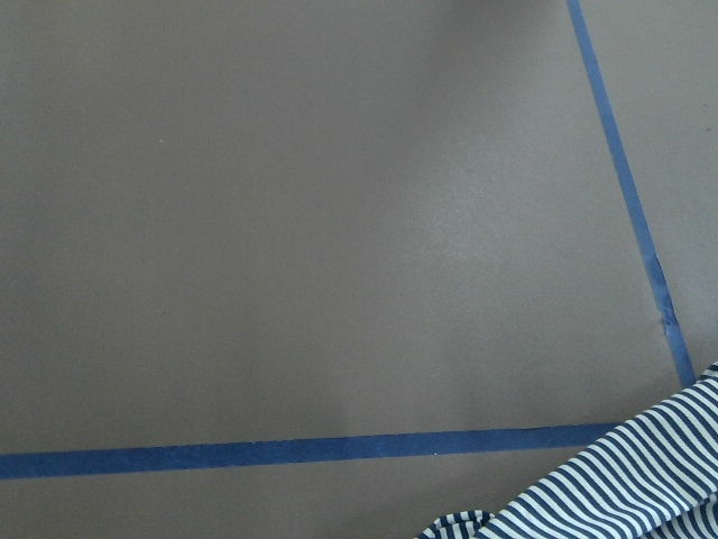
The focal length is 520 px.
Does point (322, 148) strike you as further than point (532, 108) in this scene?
No

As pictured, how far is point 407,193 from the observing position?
11.49 inches

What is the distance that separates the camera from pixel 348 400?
0.802 feet

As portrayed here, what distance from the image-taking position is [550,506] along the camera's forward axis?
22.4cm

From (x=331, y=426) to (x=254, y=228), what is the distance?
0.107m

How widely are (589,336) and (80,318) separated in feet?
0.830

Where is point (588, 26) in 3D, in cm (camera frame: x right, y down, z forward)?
(16.0, -17.2, 36.4)

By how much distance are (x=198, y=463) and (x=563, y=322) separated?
0.193m

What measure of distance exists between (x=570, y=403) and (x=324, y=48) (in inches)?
9.76

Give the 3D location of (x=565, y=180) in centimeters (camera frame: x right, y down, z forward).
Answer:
(12.3, -5.5, 31.1)

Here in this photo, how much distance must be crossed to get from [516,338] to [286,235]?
0.427 ft

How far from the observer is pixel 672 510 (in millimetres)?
229

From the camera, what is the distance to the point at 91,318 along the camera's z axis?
0.242 meters

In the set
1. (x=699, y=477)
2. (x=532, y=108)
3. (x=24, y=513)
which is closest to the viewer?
(x=24, y=513)

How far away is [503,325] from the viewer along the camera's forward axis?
270mm

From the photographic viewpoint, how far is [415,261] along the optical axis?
0.908ft

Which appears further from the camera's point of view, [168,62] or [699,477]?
[168,62]

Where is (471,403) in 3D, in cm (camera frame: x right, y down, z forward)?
(5.4, 6.3, 25.2)

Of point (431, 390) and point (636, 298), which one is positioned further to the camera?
point (636, 298)

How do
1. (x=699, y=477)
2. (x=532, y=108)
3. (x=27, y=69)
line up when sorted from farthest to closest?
(x=532, y=108), (x=27, y=69), (x=699, y=477)

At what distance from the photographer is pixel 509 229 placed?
0.293 meters

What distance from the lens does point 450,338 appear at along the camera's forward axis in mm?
263

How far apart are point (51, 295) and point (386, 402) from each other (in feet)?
0.540
